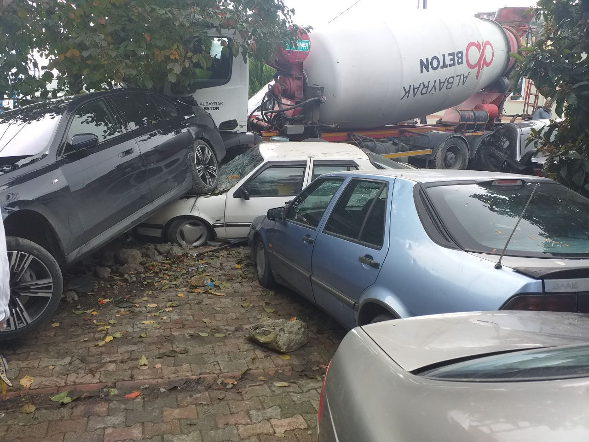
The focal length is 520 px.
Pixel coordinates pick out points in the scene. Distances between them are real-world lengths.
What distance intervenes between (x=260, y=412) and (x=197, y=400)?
44 cm

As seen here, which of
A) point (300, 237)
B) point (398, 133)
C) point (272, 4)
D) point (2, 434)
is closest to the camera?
point (2, 434)

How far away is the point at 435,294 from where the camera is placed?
283 centimetres

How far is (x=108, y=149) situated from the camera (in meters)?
5.44

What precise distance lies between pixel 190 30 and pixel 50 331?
5.11m

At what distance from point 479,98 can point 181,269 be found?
9591mm

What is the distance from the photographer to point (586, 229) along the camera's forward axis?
3.13 m

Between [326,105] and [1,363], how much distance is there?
8148mm

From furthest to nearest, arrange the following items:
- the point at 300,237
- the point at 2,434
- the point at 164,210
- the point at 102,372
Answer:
the point at 164,210
the point at 300,237
the point at 102,372
the point at 2,434

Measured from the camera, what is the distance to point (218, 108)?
9117 mm

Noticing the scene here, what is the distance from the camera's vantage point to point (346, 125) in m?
10.8

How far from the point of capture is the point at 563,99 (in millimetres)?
4555

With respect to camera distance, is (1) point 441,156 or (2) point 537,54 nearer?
(2) point 537,54

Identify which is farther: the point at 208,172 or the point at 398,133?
the point at 398,133

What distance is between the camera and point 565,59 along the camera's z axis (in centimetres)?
467

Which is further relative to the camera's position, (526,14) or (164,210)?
(164,210)

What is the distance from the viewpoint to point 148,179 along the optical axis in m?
6.00

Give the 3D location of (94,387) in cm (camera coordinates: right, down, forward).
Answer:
(-135, 113, 348)

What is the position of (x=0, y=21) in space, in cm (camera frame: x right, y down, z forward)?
(-427, -289, 748)

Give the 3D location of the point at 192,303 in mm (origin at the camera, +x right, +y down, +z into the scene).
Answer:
(-1036, 835, 5242)

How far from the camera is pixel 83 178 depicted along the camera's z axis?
4938 mm

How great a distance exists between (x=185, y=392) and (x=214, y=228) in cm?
378

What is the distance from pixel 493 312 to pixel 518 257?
2.05 feet
